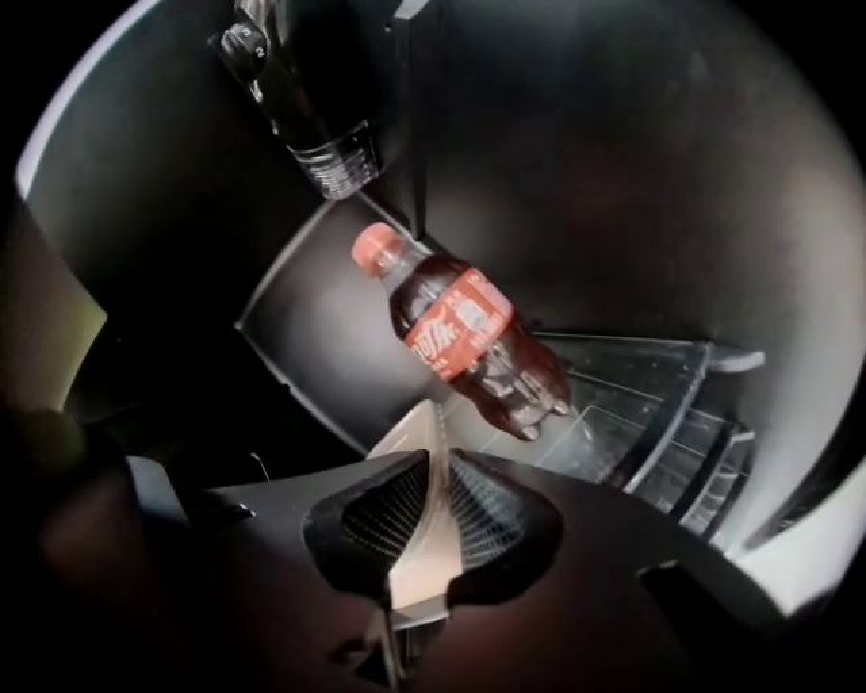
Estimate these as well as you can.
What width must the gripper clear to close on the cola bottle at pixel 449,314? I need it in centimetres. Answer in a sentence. The width across the cola bottle at pixel 449,314 works out to 5.6 cm.
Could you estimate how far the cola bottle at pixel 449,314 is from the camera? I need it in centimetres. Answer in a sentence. In this image, the depth of the cola bottle at pixel 449,314 is roughly 10.2 cm.
